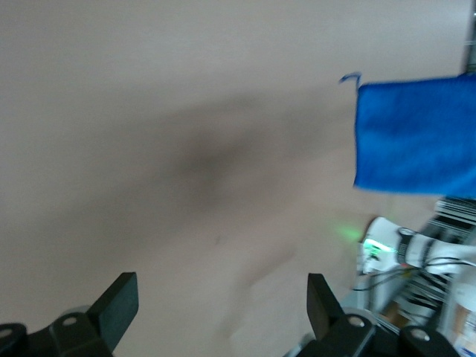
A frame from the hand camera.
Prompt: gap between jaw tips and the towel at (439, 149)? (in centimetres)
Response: 34.2

